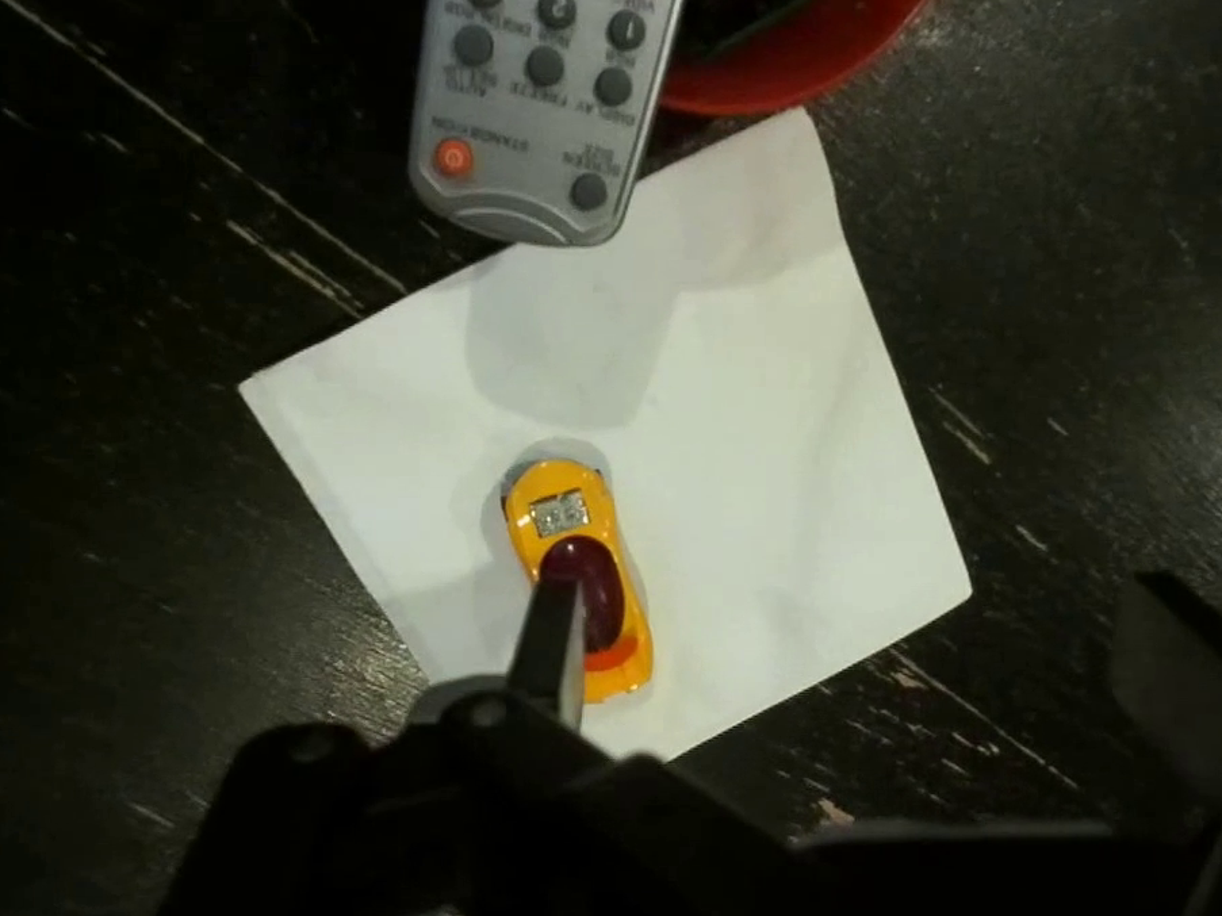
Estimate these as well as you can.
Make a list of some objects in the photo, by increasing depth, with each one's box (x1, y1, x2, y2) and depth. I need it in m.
gray remote control: [409, 0, 682, 246]; 0.199 m
red bowl: [660, 0, 927, 116]; 0.229 m
yellow toy car: [502, 459, 654, 704]; 0.275 m
white paper napkin: [242, 111, 970, 759]; 0.288 m

